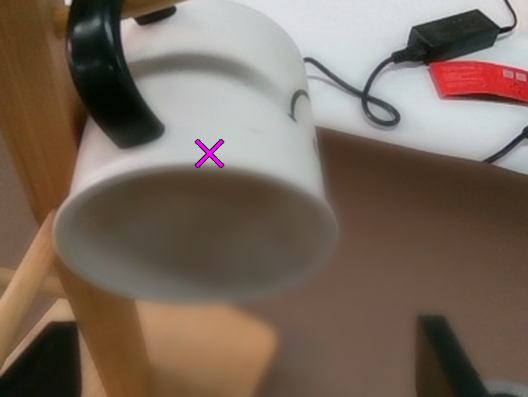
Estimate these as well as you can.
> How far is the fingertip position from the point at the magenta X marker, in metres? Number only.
0.053
